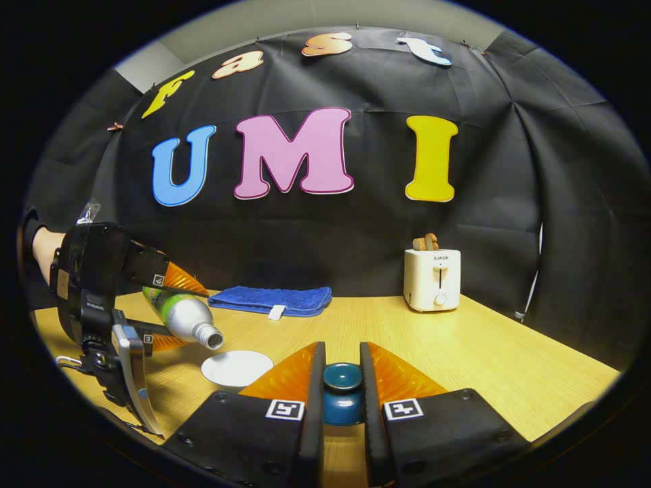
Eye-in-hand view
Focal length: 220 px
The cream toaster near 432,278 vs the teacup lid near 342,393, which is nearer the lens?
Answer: The teacup lid is nearer the lens.
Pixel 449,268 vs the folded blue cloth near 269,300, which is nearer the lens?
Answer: Pixel 449,268 is nearer the lens.
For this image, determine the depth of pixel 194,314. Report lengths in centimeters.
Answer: That's 19.6 centimeters.
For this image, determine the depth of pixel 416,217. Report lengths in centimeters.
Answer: Pixel 416,217 sits about 60.8 centimeters away.
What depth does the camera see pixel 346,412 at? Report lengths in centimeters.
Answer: That's 7.6 centimeters.
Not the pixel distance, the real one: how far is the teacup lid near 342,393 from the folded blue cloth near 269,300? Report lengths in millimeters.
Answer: Roughly 527 millimeters in a straight line.
